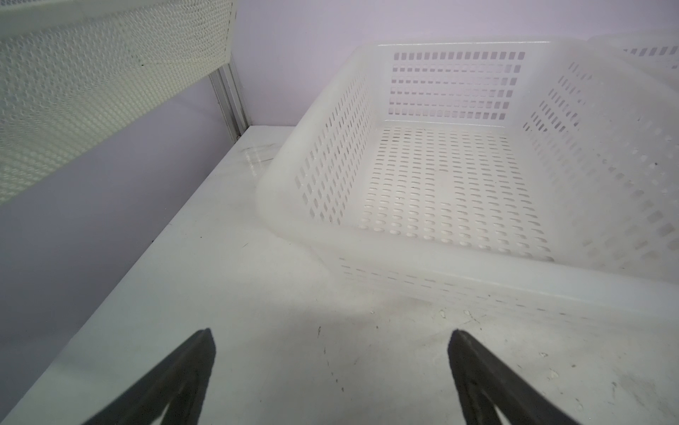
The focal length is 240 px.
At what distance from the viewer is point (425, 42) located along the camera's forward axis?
1.075 ft

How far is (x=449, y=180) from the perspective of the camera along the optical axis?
0.914ft

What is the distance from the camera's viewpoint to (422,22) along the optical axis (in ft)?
1.064

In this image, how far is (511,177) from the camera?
0.274m

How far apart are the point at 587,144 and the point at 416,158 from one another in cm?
15.6

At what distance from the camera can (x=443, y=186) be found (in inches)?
10.74

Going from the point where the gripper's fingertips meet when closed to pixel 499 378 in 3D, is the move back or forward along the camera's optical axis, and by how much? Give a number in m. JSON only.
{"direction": "back", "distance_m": 0.025}

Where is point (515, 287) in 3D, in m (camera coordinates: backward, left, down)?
(-0.091, -0.069, 0.028)

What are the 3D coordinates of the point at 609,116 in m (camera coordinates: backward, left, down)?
(-0.202, -0.234, -0.073)

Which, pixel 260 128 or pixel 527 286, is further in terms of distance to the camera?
pixel 260 128

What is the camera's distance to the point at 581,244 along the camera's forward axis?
19.8cm

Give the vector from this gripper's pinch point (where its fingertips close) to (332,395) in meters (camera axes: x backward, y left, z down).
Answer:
(-0.063, 0.000, 0.063)

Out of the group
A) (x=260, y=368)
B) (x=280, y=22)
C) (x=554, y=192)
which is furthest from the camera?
(x=280, y=22)

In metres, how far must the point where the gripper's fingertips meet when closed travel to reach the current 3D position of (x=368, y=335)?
0.097

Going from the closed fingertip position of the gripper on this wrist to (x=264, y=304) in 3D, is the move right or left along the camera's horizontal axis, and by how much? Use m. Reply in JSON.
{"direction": "left", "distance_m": 0.058}

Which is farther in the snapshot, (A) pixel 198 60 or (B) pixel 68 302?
(B) pixel 68 302

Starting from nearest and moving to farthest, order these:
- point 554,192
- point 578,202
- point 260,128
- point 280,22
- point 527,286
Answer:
point 527,286
point 578,202
point 554,192
point 280,22
point 260,128

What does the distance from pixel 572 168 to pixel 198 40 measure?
0.338m

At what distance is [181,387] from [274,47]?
42.8 centimetres

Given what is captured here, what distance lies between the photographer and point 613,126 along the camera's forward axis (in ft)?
0.642

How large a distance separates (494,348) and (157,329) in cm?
26.0

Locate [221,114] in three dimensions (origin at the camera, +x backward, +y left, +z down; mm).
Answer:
(-418, 195, -154)

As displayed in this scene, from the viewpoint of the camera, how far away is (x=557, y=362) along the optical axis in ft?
0.519

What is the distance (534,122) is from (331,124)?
10.36 inches

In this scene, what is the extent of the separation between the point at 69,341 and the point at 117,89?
0.670ft

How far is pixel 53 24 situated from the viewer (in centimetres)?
9.0

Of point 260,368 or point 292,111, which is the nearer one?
point 260,368
